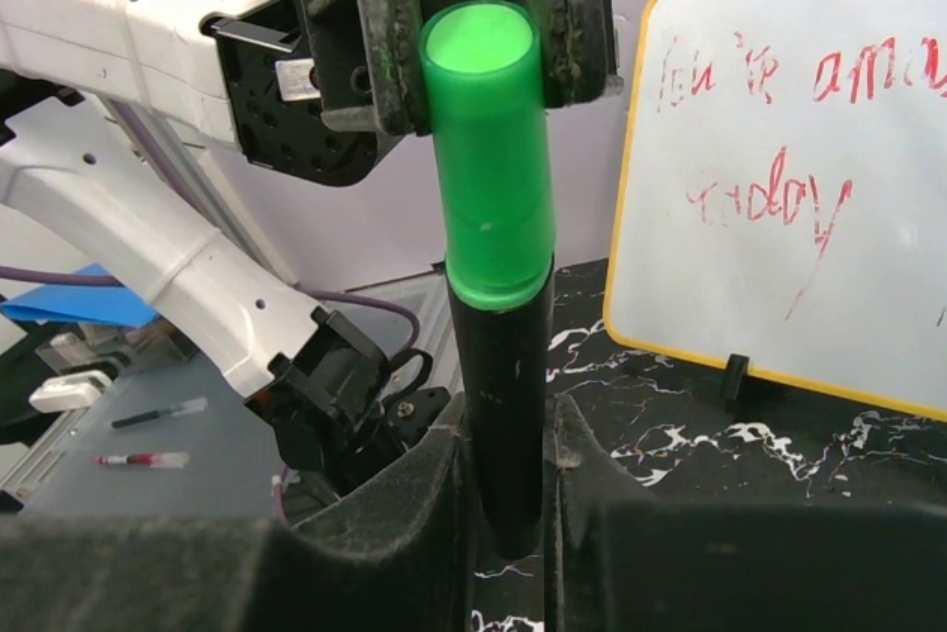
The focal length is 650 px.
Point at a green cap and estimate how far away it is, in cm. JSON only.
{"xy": [483, 65], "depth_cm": 7.1}
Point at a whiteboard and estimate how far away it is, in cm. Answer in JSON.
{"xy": [899, 227], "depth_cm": 37.5}
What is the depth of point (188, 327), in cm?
39.6
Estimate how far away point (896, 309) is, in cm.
37.5
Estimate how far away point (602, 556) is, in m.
0.037
